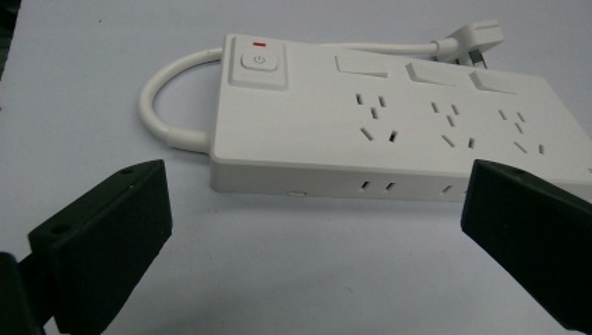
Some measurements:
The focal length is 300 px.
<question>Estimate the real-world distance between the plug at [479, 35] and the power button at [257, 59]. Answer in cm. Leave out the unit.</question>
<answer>15.8</answer>
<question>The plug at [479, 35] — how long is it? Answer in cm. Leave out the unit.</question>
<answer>4.9</answer>
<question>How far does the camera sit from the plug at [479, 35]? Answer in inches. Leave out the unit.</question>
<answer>8.1</answer>
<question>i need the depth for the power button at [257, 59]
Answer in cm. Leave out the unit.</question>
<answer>15.5</answer>
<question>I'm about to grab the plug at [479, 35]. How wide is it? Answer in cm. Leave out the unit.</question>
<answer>1.9</answer>
